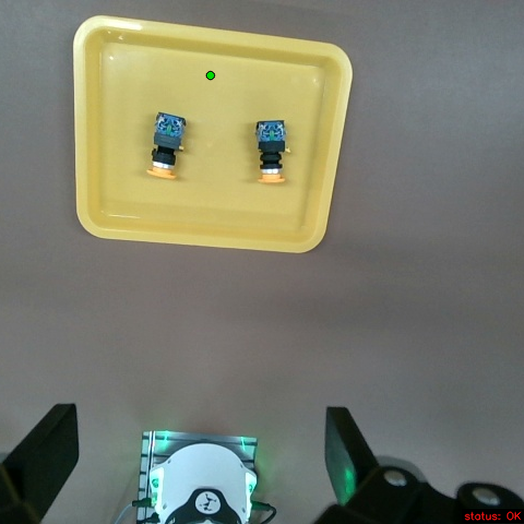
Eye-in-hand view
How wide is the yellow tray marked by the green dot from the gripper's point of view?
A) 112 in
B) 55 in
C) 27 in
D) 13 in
D) 13 in
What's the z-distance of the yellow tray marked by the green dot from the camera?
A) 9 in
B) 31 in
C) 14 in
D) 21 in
D) 21 in
